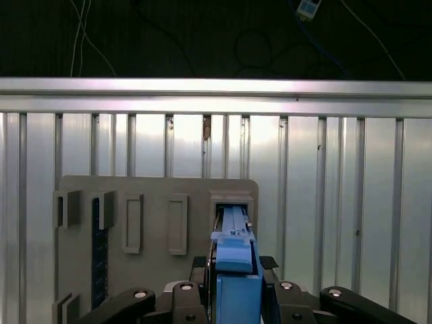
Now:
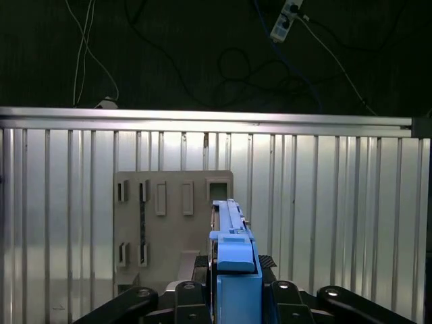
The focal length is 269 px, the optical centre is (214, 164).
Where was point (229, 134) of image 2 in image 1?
[247, 118]
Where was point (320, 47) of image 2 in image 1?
[357, 25]
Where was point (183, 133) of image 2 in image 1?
[168, 116]
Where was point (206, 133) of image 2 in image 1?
[208, 115]
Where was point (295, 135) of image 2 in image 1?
[361, 118]
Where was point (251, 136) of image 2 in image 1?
[284, 121]
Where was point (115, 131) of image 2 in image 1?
[57, 113]
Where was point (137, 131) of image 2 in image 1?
[93, 114]
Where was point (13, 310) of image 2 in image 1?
out of view
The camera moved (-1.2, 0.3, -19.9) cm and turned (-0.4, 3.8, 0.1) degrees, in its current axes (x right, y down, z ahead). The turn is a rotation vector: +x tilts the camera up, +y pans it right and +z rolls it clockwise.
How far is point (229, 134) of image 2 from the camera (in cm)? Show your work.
Same point in image 1: (247, 118)
Lens distortion: small
Corrected for the turn = (247, 118) rotated by (0.4, -3.8, -0.1) degrees = (229, 116)
Shift in y = 116 - 134 = -18 px
Pixels from centre = 116 - 164 = -48 px
Depth = (focal length * move down - pixels from centre * move ahead) / shift = (269 * 0.3 - (-48) * (-19.9)) / (-18) = (80.7 - 955.2) / (-18) = -874.5 / (-18) = 48.6 cm
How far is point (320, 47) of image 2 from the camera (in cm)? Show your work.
Same point in image 1: (357, 25)
Lens distortion: small
Corrected for the turn = (357, 25) rotated by (0.4, -3.8, -0.1) degrees = (335, 27)
Shift in y = 27 - 47 = -20 px
Pixels from centre = 27 - 164 = -137 px
Depth = (focal length * move down - pixels from centre * move ahead) / shift = (269 * 0.3 - (-137) * (-19.9)) / (-20) = (80.7 - 2726.3) / (-20) = -2645.6 / (-20) = 132.3 cm
